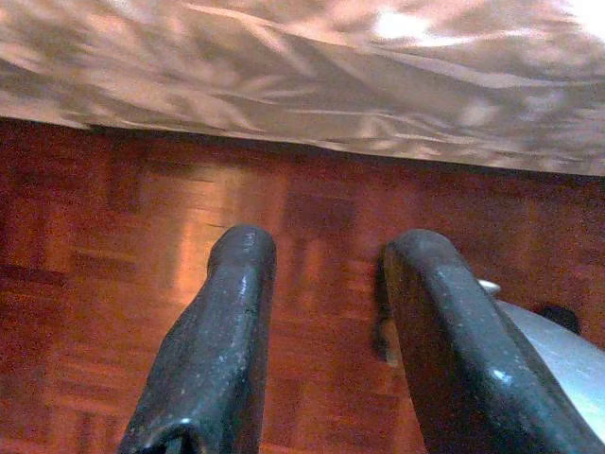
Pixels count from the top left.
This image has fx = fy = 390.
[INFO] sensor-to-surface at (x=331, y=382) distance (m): 0.679
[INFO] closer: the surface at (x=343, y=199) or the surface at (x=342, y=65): surface at (x=342, y=65)
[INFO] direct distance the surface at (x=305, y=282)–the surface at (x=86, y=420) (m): 0.487
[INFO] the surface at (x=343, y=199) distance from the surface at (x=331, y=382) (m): 0.330
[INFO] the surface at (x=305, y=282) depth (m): 0.674
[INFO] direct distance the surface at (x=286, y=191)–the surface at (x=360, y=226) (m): 0.145
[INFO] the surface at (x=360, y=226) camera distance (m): 0.671
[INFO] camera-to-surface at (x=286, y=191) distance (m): 0.673
